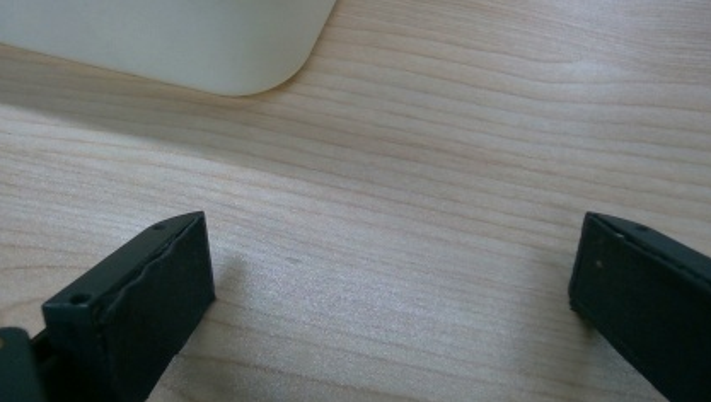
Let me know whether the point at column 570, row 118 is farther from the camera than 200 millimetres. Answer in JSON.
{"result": false}
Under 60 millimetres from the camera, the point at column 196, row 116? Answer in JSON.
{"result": false}
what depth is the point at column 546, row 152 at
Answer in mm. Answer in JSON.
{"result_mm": 115}
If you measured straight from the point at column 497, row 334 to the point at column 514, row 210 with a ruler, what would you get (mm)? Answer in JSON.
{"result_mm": 36}
